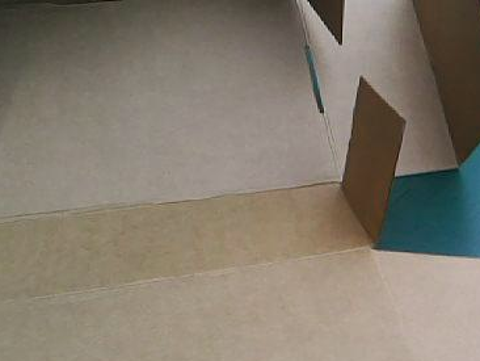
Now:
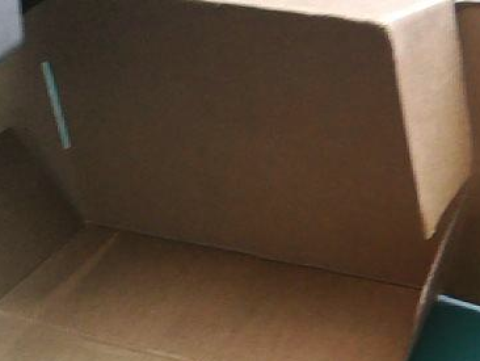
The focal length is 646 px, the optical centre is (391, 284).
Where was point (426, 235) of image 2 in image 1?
moved
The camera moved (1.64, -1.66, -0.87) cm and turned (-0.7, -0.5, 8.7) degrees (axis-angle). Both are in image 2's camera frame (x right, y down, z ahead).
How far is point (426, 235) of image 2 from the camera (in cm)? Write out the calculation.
Match in image 1: it moved, so can't triangulate
Estimated depth ≈ 31.3 cm
